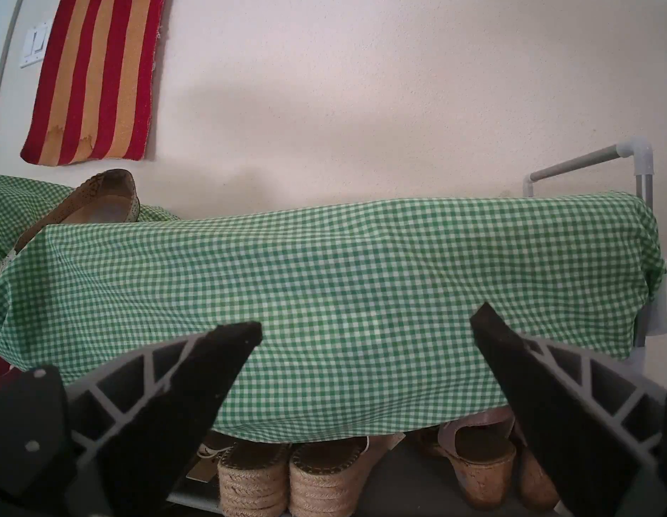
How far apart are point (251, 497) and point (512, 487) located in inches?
9.99

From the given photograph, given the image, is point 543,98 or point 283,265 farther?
point 543,98

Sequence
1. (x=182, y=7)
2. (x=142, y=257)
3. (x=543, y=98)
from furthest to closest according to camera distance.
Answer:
(x=182, y=7), (x=543, y=98), (x=142, y=257)

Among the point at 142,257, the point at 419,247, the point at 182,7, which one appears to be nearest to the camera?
the point at 419,247

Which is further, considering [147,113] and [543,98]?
[147,113]

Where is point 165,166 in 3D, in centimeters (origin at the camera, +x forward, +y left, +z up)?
(64.2, 32.1, 17.3)

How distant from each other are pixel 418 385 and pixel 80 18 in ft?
3.297

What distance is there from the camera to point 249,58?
59.5 cm

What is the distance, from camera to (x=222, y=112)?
61.2 centimetres

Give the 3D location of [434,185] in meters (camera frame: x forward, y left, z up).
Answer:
(0.550, -0.165, 0.119)

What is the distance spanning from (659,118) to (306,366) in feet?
2.284

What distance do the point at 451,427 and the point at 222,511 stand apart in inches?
9.20

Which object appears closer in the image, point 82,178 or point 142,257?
point 142,257

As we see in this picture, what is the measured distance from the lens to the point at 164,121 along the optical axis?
25.08 inches

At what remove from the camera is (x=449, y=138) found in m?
0.539

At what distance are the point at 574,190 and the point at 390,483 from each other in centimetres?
50.9

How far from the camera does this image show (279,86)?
1.929 ft

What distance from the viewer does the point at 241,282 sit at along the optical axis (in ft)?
0.808

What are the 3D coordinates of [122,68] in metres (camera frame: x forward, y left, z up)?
(0.645, 0.440, 0.384)

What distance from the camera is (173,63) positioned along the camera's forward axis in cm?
62.6

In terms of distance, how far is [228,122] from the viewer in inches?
24.06

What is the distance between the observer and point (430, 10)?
0.527m

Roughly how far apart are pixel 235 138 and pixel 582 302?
1.913 ft
